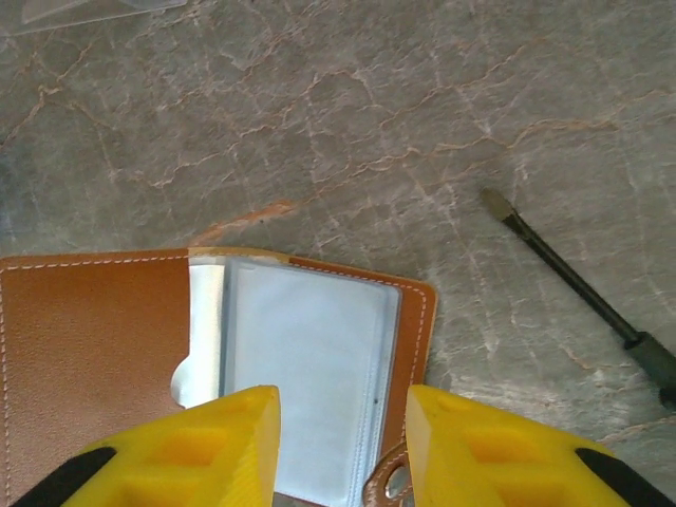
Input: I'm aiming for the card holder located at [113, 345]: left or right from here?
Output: left
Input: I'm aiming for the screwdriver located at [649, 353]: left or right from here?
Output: right
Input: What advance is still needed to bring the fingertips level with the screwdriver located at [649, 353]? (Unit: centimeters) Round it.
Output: approx. 3 cm
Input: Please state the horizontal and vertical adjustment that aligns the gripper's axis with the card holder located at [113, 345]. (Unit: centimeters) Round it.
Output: 8 cm left / 2 cm down
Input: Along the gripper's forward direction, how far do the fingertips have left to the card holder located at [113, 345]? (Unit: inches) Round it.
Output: approx. 2 in
